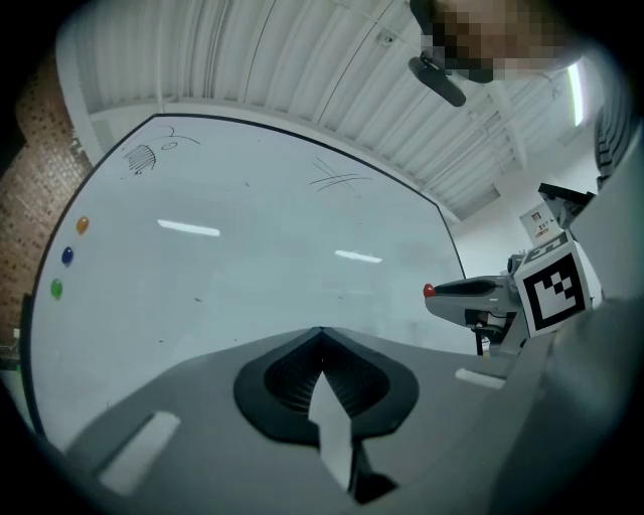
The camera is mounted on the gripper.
Distance of the point at (452,313) from the lens?
Answer: 14.9 cm.
Depth ordering question: the point at (221,191) in front of the point at (208,322) relative to the camera?
Answer: No.
I'm wondering how far the point at (298,380) is from the point at (201,135).
Answer: 59.4 cm.
the depth at the point at (201,135)?
Answer: 30.0 cm.
depth of the point at (439,304)
Answer: 16.7 cm.
Is the distance from the camera to the point at (192,291) smaller than the distance from the camera to the point at (298,380)?
Answer: No.
How distant is the point at (208,322) from the point at (452,313)?
Answer: 33.5 cm.
